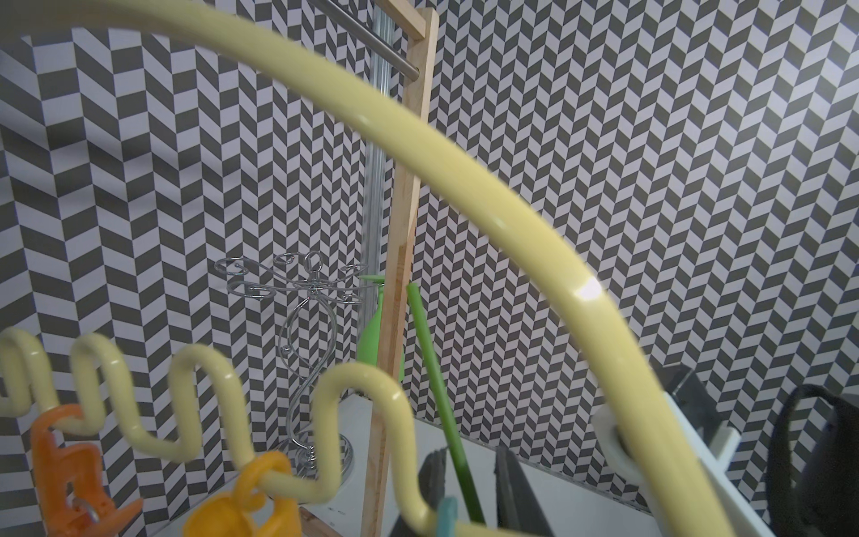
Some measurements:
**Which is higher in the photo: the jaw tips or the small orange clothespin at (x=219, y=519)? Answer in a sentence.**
In the photo, the jaw tips appear higher than the small orange clothespin at (x=219, y=519).

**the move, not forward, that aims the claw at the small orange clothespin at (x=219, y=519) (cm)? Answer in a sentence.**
Lining the jaws up with the small orange clothespin at (x=219, y=519) requires a translation of 7.1 cm to the left and 1.0 cm down.

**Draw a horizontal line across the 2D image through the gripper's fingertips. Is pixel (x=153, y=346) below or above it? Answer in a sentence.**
Pixel (x=153, y=346) appears above the gripper's fingertips in the 2D image.

